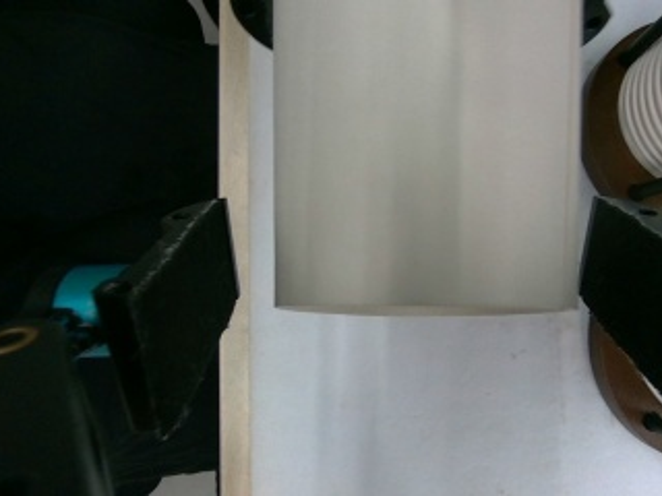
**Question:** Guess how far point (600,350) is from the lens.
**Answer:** 0.19 m

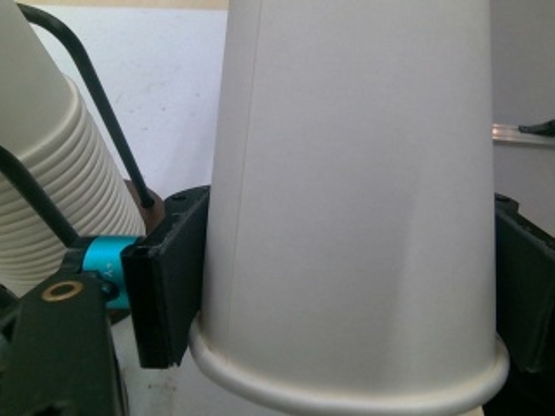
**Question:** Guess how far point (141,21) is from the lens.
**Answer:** 0.43 m

